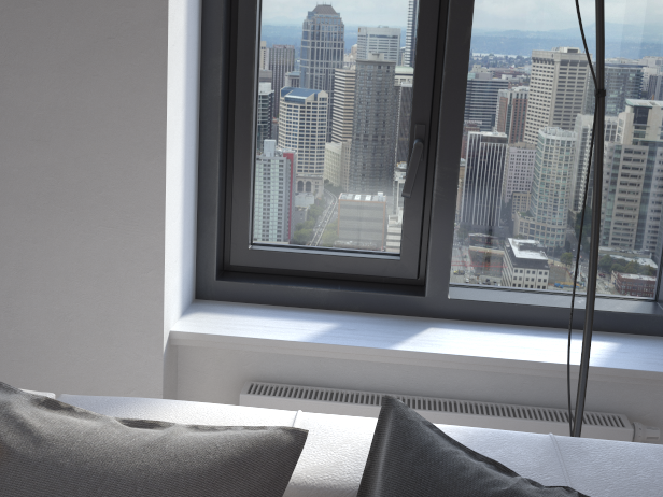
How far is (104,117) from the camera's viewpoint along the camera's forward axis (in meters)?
2.16

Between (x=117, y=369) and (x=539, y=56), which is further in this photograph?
(x=539, y=56)

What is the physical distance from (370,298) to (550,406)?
0.54 meters

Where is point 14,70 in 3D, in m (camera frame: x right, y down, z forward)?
(-0.72, -0.41, 2.15)

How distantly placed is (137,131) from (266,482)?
3.71 ft

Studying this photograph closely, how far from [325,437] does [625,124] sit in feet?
4.71

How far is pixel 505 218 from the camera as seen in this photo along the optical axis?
2.60m

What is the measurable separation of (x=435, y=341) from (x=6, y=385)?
1263mm

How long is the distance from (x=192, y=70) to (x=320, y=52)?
1.22ft

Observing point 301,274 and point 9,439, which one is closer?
point 9,439

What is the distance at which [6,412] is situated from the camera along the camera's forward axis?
125 cm

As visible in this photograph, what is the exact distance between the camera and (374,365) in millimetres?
2394

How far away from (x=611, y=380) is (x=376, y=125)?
89 cm

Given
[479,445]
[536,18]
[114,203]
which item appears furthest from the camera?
[536,18]

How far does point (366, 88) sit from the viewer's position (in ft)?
8.38

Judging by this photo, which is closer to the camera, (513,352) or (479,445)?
(479,445)

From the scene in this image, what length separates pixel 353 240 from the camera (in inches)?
104

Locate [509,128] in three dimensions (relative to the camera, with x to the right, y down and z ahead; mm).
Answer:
(470, -317, 2547)

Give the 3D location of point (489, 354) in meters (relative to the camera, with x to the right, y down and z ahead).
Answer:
(0.38, 0.25, 2.29)

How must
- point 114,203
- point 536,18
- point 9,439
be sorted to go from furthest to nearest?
point 536,18 > point 114,203 > point 9,439

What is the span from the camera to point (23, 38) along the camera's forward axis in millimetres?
2131

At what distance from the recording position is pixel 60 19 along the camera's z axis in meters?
2.11

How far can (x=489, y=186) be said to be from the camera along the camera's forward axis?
2585 millimetres
